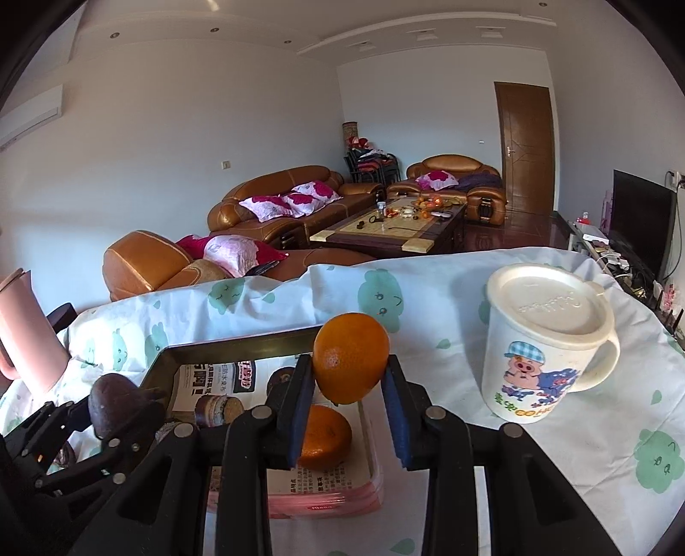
[INFO] closer one (the tray seen at [364, 467], point [537, 259]): tray seen at [364, 467]
[INFO] more distant of the lidded white mug seen at [543, 342] / point [325, 316]: point [325, 316]
[INFO] farther one between point [436, 125] and point [192, 214]: point [436, 125]
[INFO] point [523, 116] distance from viewpoint (millimetres): 2515
[INFO] the lidded white mug seen at [543, 342] ↔ the tray seen at [364, 467] distance (millimetres): 135
[INFO] measured depth of point [385, 182] (millimetres): 3632
[INFO] point [536, 432] depth from viewpoint (millimetres): 140
